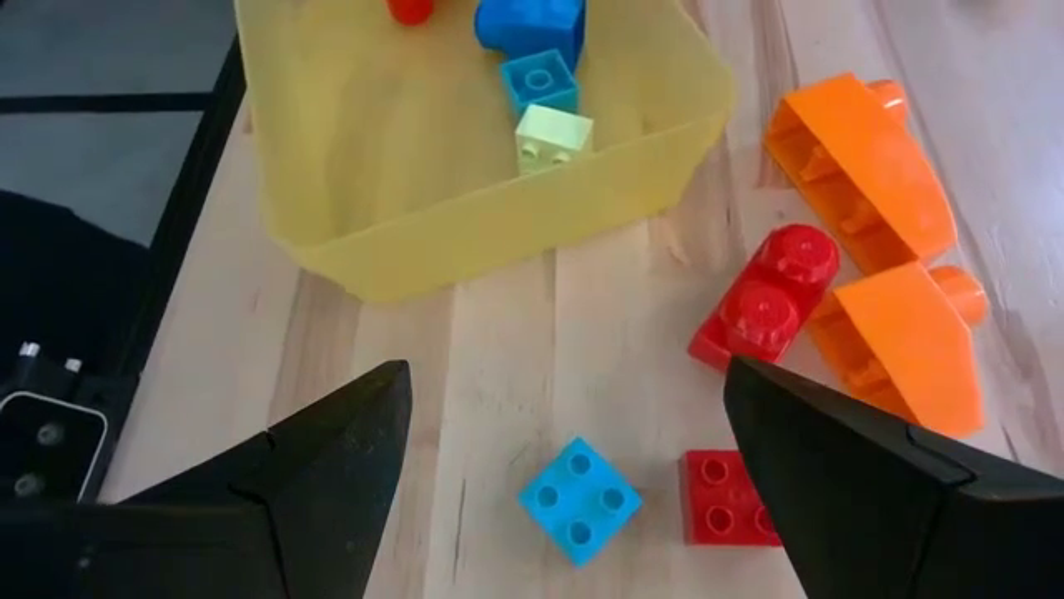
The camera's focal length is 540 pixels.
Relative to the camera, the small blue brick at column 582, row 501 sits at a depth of 18.7 centimetres.
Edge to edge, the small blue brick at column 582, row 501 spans 3.1 centimetres.
